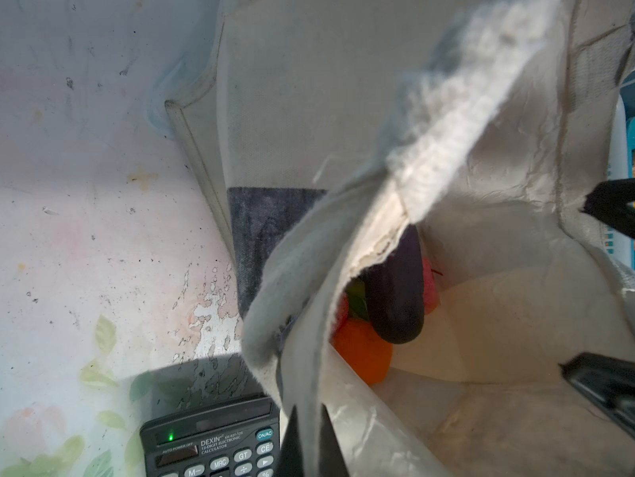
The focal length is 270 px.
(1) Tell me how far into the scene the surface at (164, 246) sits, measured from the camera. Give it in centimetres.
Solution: approx. 24.8 centimetres
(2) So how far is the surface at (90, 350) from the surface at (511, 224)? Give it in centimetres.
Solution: approx. 38.4 centimetres
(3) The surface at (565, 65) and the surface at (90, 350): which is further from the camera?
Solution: the surface at (90, 350)
